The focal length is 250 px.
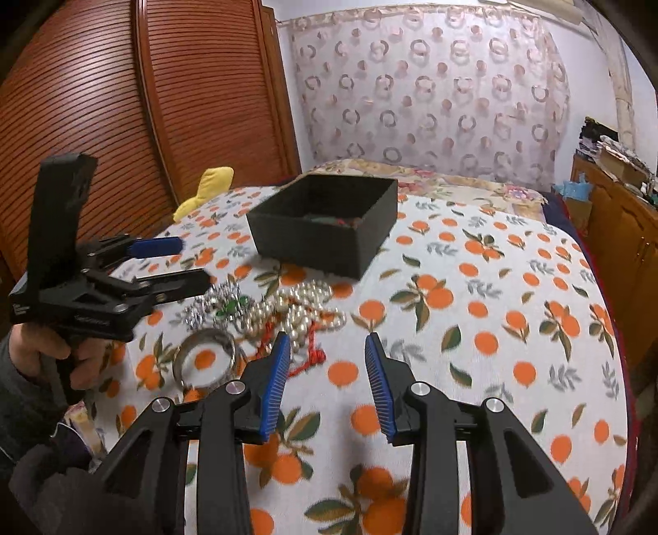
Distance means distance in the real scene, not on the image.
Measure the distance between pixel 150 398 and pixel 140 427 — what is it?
150 millimetres

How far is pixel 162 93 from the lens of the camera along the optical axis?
59.1cm

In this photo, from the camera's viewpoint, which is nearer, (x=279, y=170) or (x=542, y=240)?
(x=542, y=240)

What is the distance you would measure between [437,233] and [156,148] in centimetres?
96.1

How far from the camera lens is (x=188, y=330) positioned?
0.214 m

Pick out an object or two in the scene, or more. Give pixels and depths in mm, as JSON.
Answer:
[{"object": "orange-print cloth", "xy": [472, 329], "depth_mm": 173}]

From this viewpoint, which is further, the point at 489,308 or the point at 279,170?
the point at 279,170

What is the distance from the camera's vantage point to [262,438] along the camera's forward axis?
0.209 ft

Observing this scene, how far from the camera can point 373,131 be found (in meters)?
1.870

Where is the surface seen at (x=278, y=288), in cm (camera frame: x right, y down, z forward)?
(-4.8, 1.1, 24.3)

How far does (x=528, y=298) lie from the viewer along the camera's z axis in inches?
7.17

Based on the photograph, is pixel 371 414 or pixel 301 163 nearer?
pixel 371 414

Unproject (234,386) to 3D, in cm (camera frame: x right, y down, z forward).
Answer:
(-3.2, 3.7, 7.7)

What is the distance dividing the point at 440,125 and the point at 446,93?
0.921 feet

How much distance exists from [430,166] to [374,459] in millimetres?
2175

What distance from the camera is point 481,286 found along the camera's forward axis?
205 mm

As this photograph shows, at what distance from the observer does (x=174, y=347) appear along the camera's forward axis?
0.198m

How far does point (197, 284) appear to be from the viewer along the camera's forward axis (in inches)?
6.10
